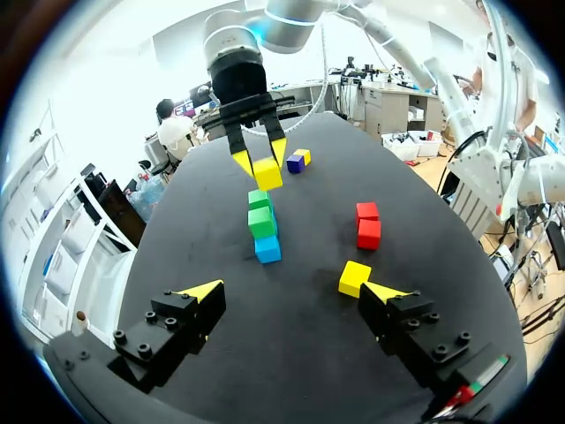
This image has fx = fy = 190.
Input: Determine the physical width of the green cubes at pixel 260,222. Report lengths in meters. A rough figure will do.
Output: 0.03
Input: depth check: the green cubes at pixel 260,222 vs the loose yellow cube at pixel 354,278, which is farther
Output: green cubes
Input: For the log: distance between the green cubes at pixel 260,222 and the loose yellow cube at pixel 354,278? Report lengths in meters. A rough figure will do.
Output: 0.14
